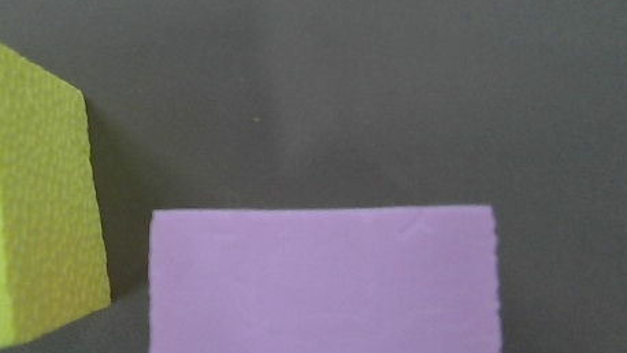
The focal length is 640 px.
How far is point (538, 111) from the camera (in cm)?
17.8
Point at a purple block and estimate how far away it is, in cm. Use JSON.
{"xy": [319, 334], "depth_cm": 11.4}
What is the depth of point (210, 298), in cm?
11.6
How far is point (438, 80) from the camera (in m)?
0.180
